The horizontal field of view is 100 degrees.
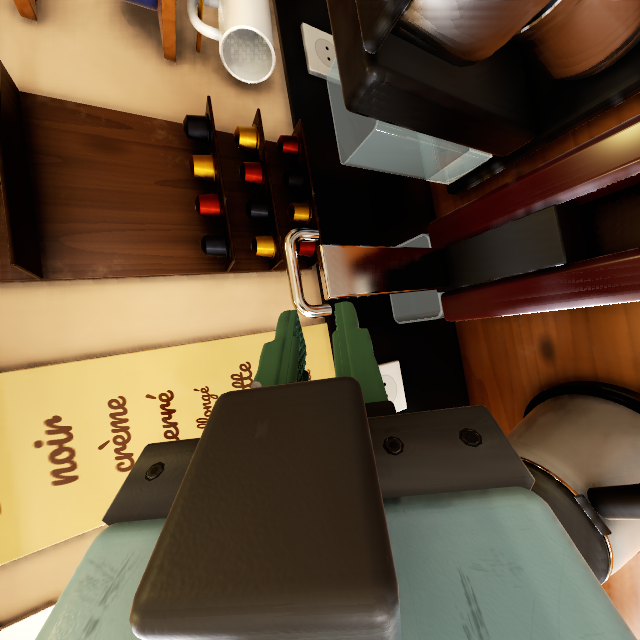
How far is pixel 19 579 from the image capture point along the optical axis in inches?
9.63

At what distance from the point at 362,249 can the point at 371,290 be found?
0.036 meters

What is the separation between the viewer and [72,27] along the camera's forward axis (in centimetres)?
30.9

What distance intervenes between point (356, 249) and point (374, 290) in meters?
0.038

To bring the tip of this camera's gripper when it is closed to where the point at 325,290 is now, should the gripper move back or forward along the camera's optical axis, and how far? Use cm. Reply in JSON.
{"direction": "forward", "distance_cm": 5.0}

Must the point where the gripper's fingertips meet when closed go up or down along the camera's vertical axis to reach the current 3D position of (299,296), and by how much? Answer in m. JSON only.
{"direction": "up", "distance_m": 0.020}

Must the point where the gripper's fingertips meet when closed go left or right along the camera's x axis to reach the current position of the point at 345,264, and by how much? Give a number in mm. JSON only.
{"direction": "right", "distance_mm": 21}

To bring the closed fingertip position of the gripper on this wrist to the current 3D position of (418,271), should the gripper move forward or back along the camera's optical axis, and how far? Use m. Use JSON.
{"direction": "forward", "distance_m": 0.105}

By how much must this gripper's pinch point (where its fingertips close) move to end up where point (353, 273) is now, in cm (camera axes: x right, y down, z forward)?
(2.8, -4.2, 6.2)

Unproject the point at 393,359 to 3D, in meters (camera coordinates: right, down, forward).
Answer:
(0.128, 0.069, 0.464)

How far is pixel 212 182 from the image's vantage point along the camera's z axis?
13.29 inches

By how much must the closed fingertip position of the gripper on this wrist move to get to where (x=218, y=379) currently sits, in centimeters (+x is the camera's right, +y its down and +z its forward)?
(-12.7, 7.1, 17.6)

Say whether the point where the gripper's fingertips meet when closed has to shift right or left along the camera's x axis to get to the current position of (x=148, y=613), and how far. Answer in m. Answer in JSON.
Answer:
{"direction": "left", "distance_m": 0.019}

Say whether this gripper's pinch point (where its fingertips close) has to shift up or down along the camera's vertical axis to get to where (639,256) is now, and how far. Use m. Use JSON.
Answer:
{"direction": "up", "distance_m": 0.045}

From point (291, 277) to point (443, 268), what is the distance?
18.1cm

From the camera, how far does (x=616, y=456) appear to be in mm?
273

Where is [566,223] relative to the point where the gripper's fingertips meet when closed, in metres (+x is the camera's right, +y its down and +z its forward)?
(0.198, -0.081, 0.056)

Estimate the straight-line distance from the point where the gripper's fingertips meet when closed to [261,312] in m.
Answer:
0.234

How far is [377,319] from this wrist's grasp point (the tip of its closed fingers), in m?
0.315

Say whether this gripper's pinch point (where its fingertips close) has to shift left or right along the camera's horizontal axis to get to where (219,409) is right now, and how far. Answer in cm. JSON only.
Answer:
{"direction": "left", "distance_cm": 2.0}
